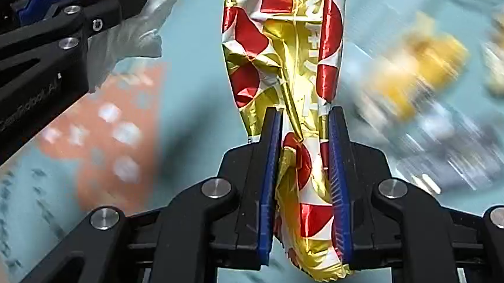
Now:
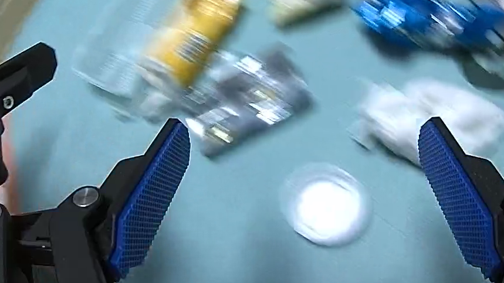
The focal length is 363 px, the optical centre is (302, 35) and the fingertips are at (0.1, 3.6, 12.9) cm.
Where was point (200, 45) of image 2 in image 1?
[425, 92]
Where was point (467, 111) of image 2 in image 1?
out of view
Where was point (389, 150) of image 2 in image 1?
out of view
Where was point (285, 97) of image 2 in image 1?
[487, 165]
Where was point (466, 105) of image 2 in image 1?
out of view
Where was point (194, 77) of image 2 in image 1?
[409, 120]
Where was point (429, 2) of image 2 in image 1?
out of view
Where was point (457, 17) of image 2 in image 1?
out of view
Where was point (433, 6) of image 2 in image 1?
out of view
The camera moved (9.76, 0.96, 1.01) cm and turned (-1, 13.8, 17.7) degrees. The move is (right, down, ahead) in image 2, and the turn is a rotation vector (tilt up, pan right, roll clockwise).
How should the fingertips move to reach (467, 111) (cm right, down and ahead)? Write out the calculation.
Same point in image 1: out of view, so can't triangulate
Depth ≈ 17.5 cm
Right of the camera ≈ 8.8 cm
Down from the camera ≈ 4.0 cm
From the fingertips = (right, down, depth) − fingertips = (8.8, 4.0, 17.5) − (0.1, 3.6, 12.9) = (8.7, 0.4, 4.6) cm
Is that point where the fingertips would close? no
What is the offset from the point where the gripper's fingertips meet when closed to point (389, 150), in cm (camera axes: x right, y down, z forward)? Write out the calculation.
Same point in image 1: out of view, so can't triangulate
Depth ≈ 19.2 cm
Right of the camera ≈ 4.9 cm
Down from the camera ≈ 6.5 cm
From the fingertips = (right, down, depth) − fingertips = (4.9, 6.5, 19.2) − (0.1, 3.6, 12.9) = (4.8, 2.9, 6.3) cm
Is that point where the fingertips would close? no
